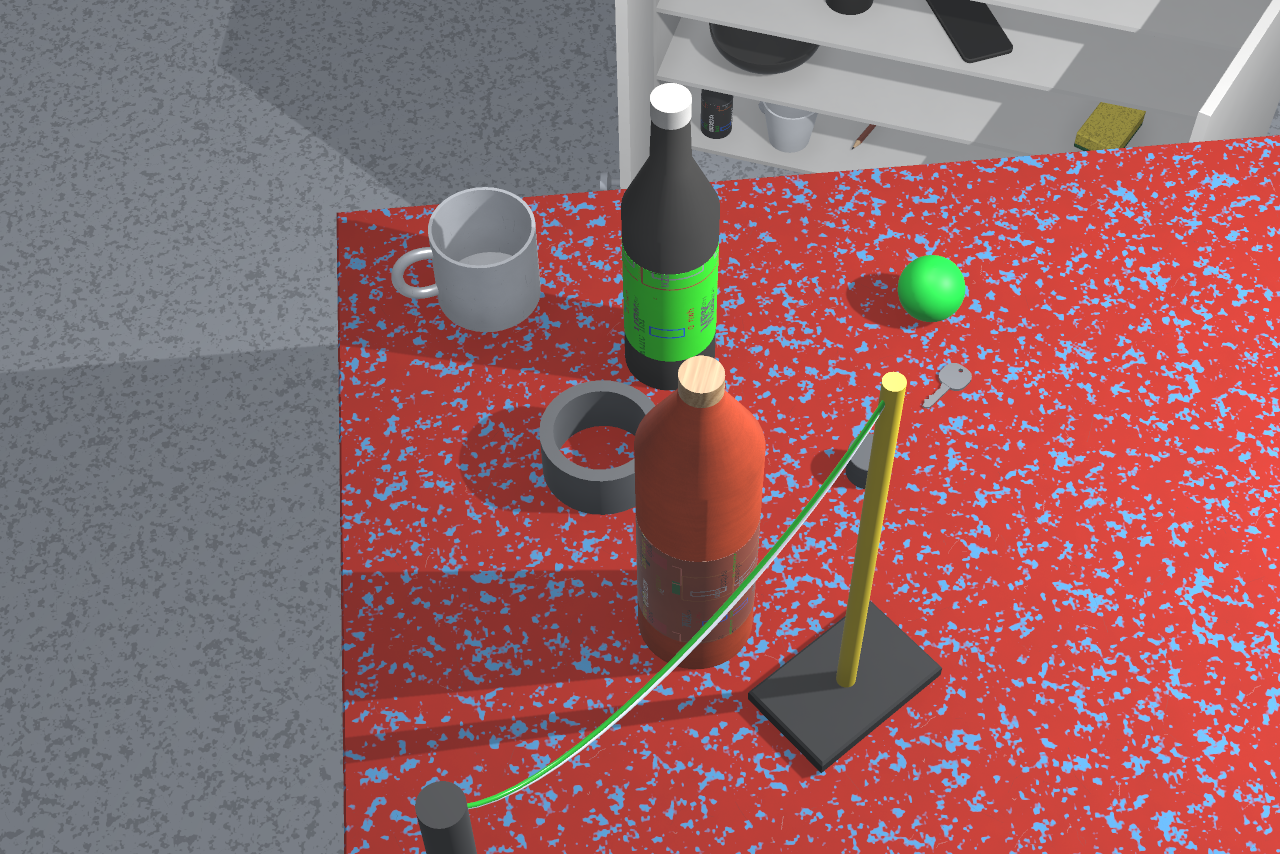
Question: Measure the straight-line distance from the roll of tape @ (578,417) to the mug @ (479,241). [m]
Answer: 0.2 m

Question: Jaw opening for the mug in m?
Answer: 0.1 m

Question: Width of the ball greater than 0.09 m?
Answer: No

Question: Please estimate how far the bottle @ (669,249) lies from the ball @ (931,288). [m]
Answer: 0.3 m

